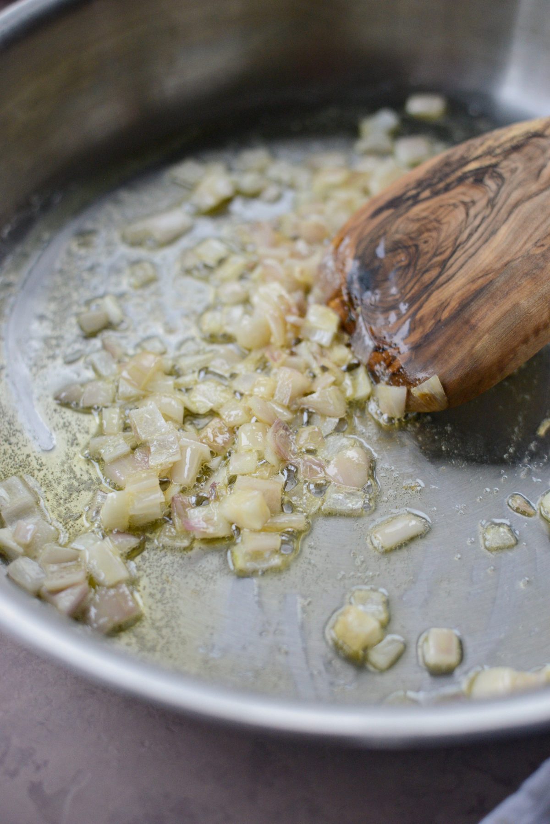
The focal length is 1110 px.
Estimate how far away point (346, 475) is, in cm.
20.3
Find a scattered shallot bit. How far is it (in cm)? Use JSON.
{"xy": [398, 530], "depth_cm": 19.8}
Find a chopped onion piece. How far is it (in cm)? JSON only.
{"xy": [157, 229], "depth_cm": 24.2}
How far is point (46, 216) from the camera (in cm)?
24.9
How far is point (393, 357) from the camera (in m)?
0.21
